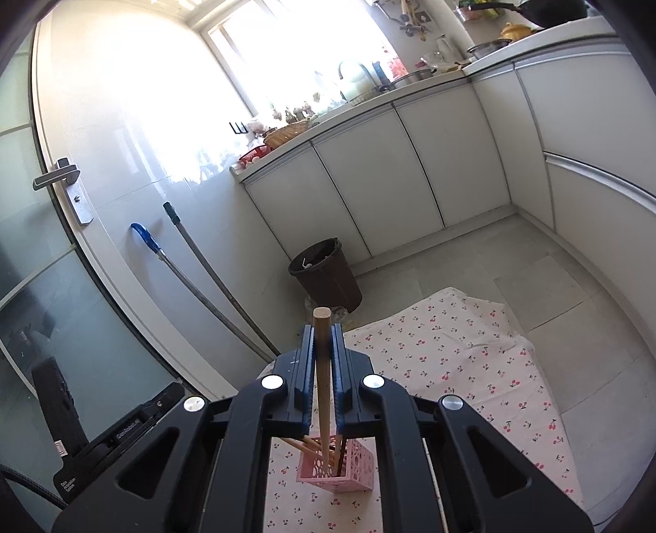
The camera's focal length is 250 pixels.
Operator: Estimate the distance from the camera to the spot at (276, 287).
Robot: That's 1.138 m.
Operator: Please compare the spot at (532, 325) and the spot at (247, 285) and say which is nearer to the camera.
Robot: Looks like the spot at (532, 325).
Operator: Figure out whether the spot at (177, 347) or the spot at (420, 225) is nearer the camera.
Robot: Should be the spot at (177, 347).
Operator: How far does the spot at (533, 352) lie from the point of view of this shot?
Robot: I'd estimate 0.329 m.
Operator: From this vantage point, how far off is the spot at (495, 163)?
Robot: Maybe 0.903 m.
Operator: Not the pixel distance, the real one: how far is the spot at (533, 352) from the spot at (276, 287)?
Robot: roughly 1.012 m
Operator: Could you work out the distance between the spot at (177, 347) and the spot at (532, 325)?
Robot: That's roughly 0.965 m.
